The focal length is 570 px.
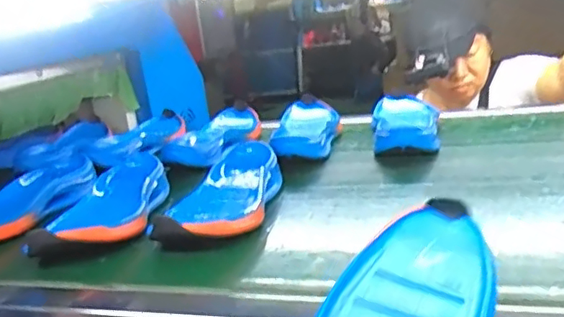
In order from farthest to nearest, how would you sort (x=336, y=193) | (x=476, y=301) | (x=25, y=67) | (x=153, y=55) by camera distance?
1. (x=153, y=55)
2. (x=25, y=67)
3. (x=336, y=193)
4. (x=476, y=301)

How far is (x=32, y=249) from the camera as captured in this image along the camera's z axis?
541 mm

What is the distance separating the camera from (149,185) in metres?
0.678

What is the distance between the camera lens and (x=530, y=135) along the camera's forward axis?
0.815 meters

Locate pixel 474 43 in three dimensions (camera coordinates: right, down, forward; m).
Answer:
(0.397, -0.231, 1.250)

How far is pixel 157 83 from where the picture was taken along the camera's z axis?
116.6 centimetres

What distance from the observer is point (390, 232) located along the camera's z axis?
1.283ft

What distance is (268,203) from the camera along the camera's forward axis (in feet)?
2.214

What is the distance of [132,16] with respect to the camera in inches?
40.12

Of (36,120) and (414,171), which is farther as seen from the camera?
(36,120)

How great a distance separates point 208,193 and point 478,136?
0.420m

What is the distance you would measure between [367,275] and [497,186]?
0.313 meters

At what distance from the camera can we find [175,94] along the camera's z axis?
1.242 meters

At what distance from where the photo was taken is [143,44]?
1077 mm

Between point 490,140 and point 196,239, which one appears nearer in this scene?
point 196,239

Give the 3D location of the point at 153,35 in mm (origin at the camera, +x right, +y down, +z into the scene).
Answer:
(-240, -224, 1097)

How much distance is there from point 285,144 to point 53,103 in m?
0.411

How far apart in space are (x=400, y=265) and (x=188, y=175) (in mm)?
484

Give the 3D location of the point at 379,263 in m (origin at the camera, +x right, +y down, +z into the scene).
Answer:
(0.066, 0.072, 0.387)

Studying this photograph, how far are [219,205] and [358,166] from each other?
0.779 feet

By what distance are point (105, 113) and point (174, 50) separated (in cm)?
18.8

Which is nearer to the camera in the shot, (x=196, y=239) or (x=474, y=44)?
(x=196, y=239)

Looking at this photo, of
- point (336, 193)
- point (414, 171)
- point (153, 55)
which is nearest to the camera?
point (336, 193)
